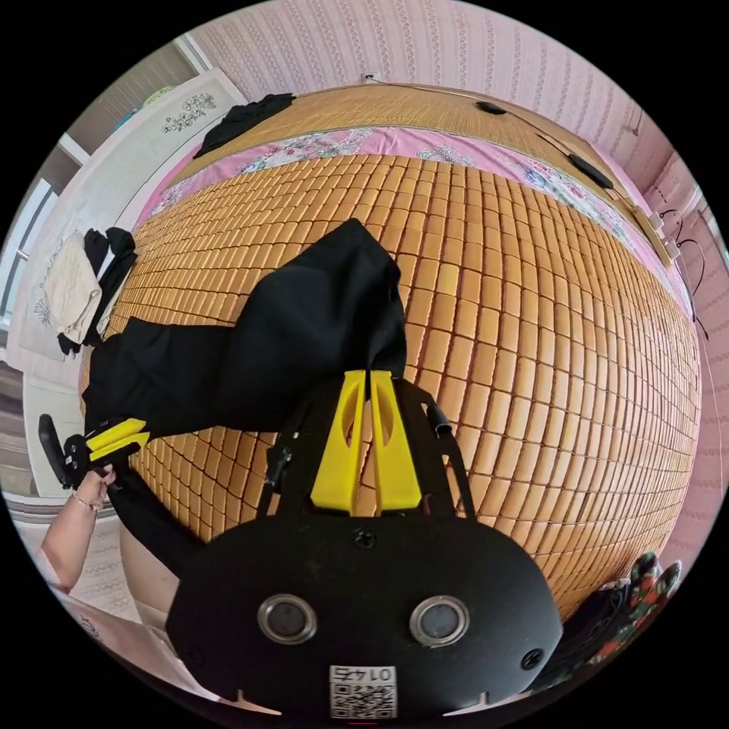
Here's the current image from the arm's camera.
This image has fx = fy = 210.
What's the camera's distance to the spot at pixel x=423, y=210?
Estimated at 0.204 meters.
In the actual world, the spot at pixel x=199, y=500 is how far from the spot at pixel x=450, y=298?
That's roughly 0.369 meters.
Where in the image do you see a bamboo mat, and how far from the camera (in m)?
x=531, y=304, 0.169 meters
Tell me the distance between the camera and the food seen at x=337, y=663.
The camera can't see the food from here.
